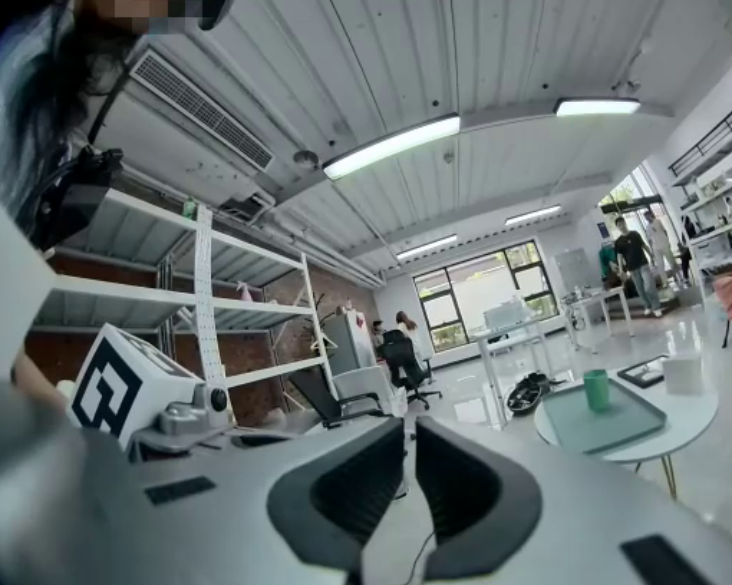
What's nearer the camera in this picture, point (518, 387) or point (528, 157)?
Point (518, 387).
Roughly how much farther back than point (597, 346) is point (561, 162)? Use metres.
Just about 0.31 metres.
depth from camera for point (584, 157)
Use metres.
Estimated at 2.04 metres.
camera to point (388, 402) distance pls
Use metres.
I'd estimate 1.66 metres.
What distance is point (356, 134) from the camera at? Use metres.
The depth is 1.83 metres.
Give the 3D distance separating point (584, 157) and point (561, 162). Use metres.
About 0.44 metres.
